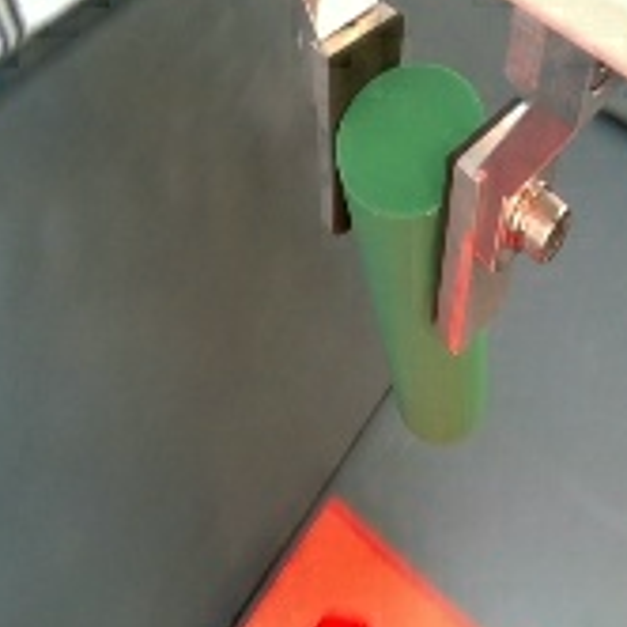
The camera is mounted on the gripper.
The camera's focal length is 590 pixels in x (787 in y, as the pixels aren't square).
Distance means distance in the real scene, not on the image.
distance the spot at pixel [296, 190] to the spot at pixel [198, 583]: 164 mm
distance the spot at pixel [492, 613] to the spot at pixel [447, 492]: 57 mm
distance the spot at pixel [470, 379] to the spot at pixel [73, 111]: 199 mm
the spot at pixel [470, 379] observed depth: 181 mm
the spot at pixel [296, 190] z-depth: 335 mm
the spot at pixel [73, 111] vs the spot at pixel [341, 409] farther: The spot at pixel [341, 409]
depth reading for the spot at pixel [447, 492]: 335 mm
